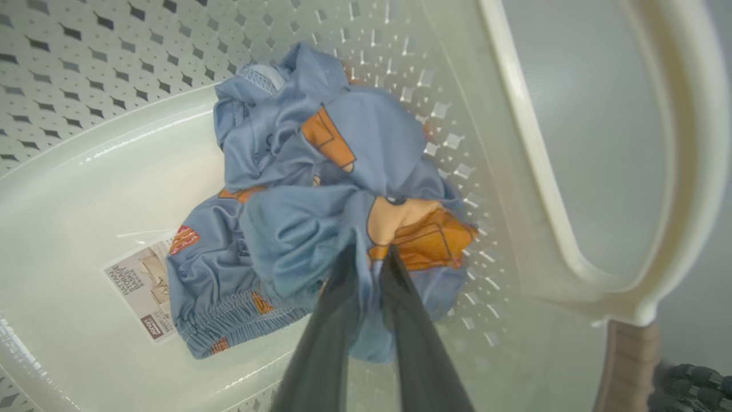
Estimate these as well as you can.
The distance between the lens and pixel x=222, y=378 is 180 mm.
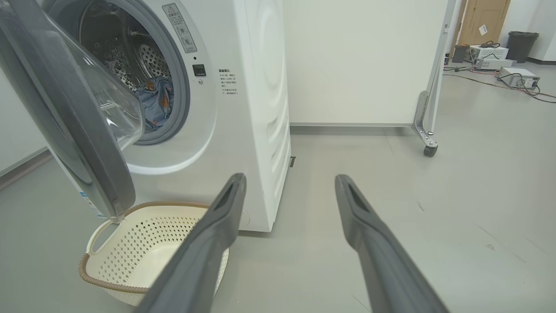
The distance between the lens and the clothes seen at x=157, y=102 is 551 mm.
